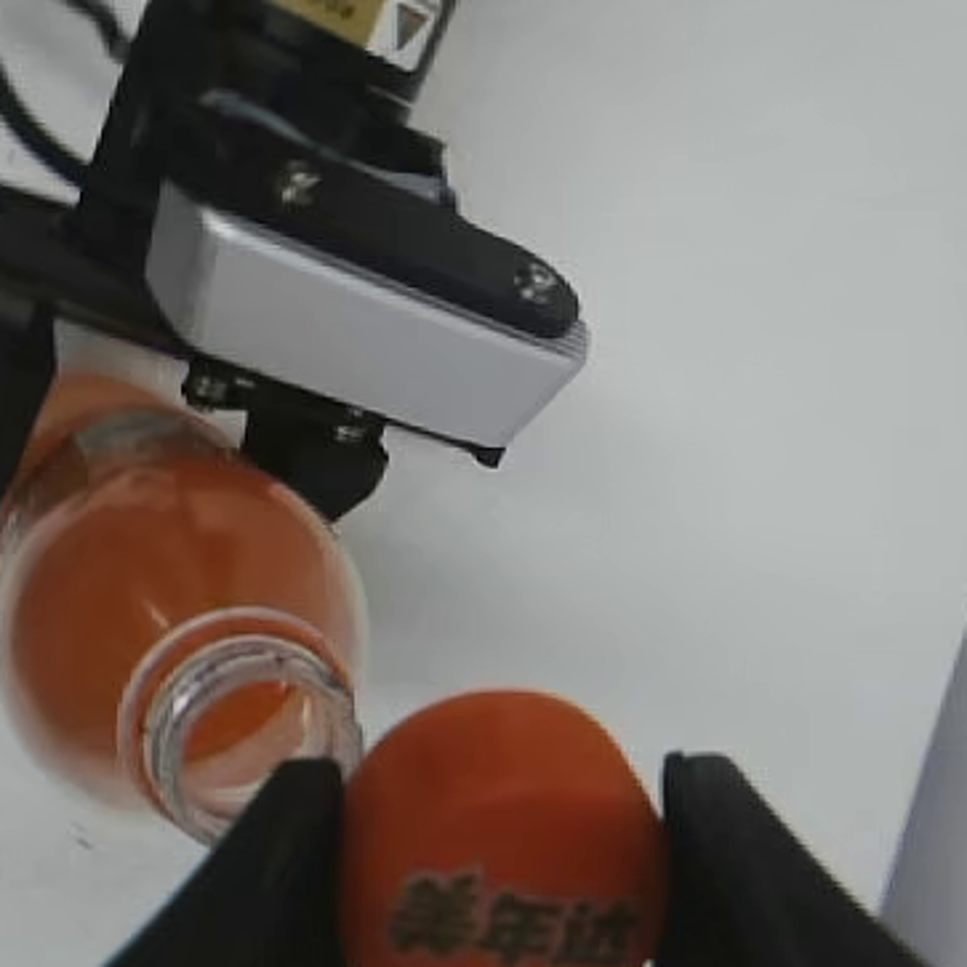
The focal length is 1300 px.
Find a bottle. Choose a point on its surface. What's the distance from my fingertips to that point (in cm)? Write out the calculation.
Where the fingertips would meet: pixel (507, 866), depth ≈ 12.1 cm
Bottle: pixel (174, 600), depth ≈ 19.7 cm
Ahead = object depth - fingertip depth = 19.7 - 12.1 = 7.6 cm
Right of the fingertips ≈ -5.1 cm
Down from the fingertips ≈ -2.4 cm
Distance = sqrt(ahead^2 + right^2 + down^2) = sqrt(7.6^2 + (-5.1)^2 + (-2.4)^2) = 9.5 cm
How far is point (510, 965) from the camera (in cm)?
10.6
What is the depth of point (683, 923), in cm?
10.4
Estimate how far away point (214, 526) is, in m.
0.21
